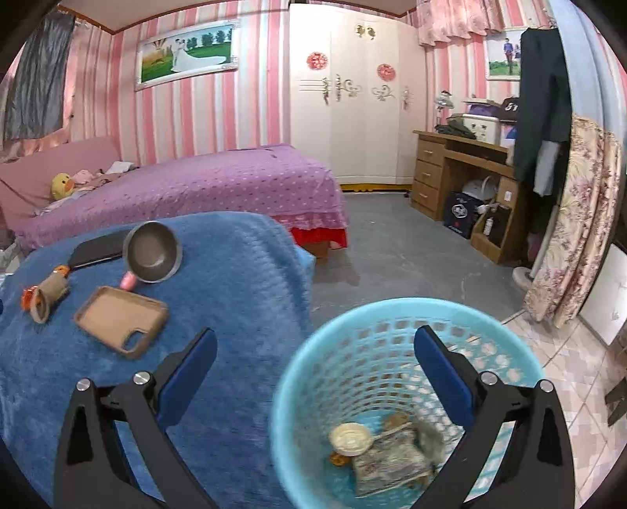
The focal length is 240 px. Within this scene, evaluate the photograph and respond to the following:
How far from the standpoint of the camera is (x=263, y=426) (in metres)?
0.134

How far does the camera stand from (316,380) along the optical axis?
0.202 m

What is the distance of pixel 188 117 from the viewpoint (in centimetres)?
222.9

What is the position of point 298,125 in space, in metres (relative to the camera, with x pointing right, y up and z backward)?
(-0.156, 1.269, -2.072)

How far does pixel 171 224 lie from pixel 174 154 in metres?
2.726

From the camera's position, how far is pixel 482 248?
1359mm

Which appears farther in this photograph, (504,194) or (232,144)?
(232,144)

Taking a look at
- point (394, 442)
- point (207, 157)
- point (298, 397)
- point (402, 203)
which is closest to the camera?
point (298, 397)

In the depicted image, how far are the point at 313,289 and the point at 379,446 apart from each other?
86.2 cm

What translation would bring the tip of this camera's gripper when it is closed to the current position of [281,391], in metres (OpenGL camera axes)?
(-0.024, -0.061, -0.025)

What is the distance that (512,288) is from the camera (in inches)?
39.95

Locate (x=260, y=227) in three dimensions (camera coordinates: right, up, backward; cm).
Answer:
(-9.8, 5.4, -42.7)

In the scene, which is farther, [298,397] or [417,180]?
[417,180]

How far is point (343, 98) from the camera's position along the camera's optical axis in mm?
2022

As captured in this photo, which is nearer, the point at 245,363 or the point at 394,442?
the point at 245,363

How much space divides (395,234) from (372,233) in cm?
15.9

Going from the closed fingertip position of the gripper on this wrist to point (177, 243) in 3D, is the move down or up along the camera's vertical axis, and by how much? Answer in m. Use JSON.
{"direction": "up", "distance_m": 0.054}

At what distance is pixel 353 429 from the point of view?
28.8 centimetres

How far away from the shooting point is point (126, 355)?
161mm

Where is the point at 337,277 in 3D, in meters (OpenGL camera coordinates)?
(0.114, -0.100, -1.164)

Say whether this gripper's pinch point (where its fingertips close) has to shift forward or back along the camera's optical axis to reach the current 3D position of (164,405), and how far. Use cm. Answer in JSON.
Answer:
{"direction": "back", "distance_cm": 7.6}

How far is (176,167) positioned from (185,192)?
0.825 metres

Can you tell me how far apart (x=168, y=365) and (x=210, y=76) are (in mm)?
3136

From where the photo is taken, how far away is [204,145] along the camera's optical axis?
2.455m

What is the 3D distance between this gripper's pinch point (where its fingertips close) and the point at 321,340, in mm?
80

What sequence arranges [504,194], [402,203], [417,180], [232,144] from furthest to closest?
[232,144], [402,203], [417,180], [504,194]

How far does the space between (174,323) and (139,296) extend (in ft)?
0.222
